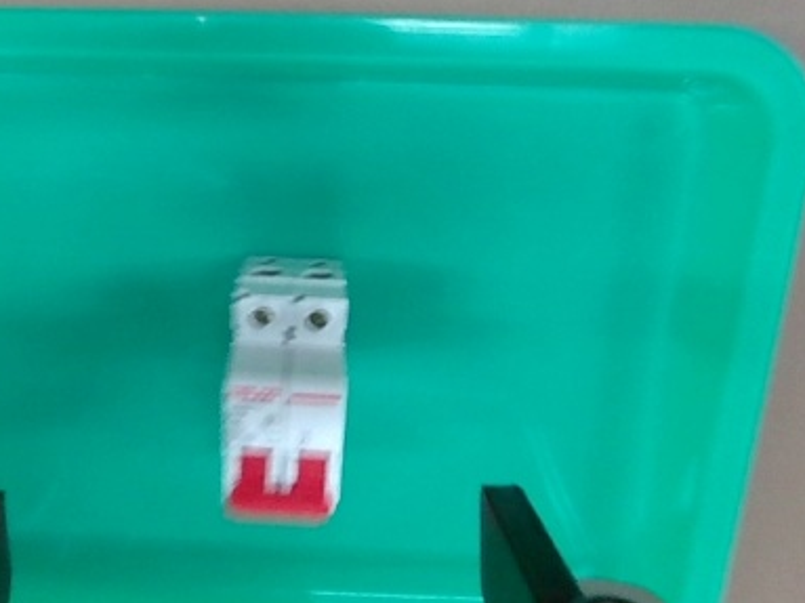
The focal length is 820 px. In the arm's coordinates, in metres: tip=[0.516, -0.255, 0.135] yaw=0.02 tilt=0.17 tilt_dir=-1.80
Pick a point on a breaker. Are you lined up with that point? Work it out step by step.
Breaker: at (286, 417)
Spot straight below the gripper: (273, 305)
Gap right in the picture ≈ 0.005 m
Gap up in the picture ≈ -0.027 m
Picture right, in the arm's axes = (cos(yaw), sin(yaw)) = (cos(0.02), sin(0.02)) = (1.000, 0.020)
Picture up, in the arm's axes = (-sin(yaw), cos(yaw)) = (-0.020, 1.000)
Move = gap right * picture right + gap up * picture up = 0.005 * (1.000, 0.020) + (-0.027) * (-0.020, 1.000) = (0.006, -0.027) m
New position = tip + move = (0.516, -0.255) + (0.006, -0.027) = (0.522, -0.282) m
Distance to move = sqrt(0.006^2 + (-0.027)^2) = 0.028 m
Lined up (within 0.02 m)? 0.028 >= 0.02, so no
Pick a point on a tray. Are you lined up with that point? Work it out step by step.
Tray: at (608, 246)
Spot straight below the gripper: (273, 305)
Gap right in the picture ≈ 0.120 m
Gap up in the picture ≈ 0.006 m
Picture right, in the arm's axes = (cos(yaw), sin(yaw)) = (cos(0.02), sin(0.02)) = (1.000, 0.020)
Picture up, in the arm's axes = (-sin(yaw), cos(yaw)) = (-0.020, 1.000)
Move = gap right * picture right + gap up * picture up = 0.120 * (1.000, 0.020) + 0.006 * (-0.020, 1.000) = (0.120, 0.008) m
New position = tip + move = (0.516, -0.255) + (0.120, 0.008) = (0.636, -0.247) m
Distance to move = sqrt(0.120^2 + 0.008^2) = 0.120 m
Lined up (within 0.02 m)? 0.120 >= 0.02, so no
